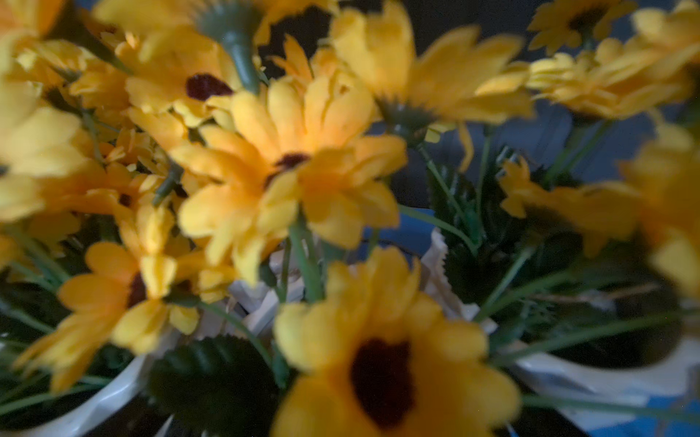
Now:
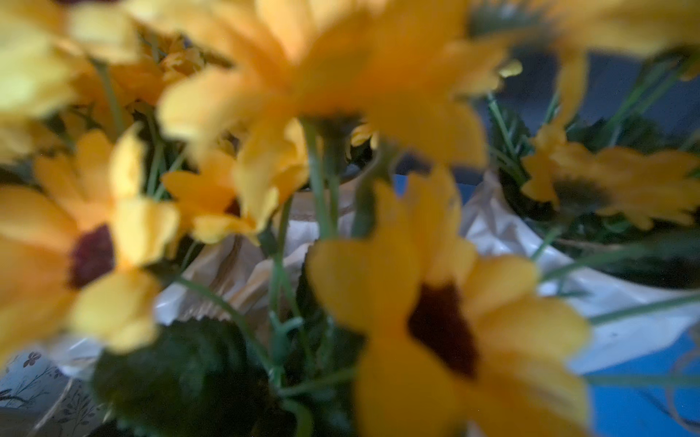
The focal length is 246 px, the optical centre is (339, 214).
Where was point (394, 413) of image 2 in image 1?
out of view
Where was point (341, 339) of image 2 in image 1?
moved
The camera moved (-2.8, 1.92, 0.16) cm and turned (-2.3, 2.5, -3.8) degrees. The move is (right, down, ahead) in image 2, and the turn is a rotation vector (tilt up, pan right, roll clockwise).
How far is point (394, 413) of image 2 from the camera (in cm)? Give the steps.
Same point in image 1: out of view, so can't triangulate
Estimated depth ≈ 4.5 cm
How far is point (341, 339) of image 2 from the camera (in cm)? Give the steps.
Same point in image 1: it moved, so can't triangulate
Estimated depth ≈ 6.3 cm
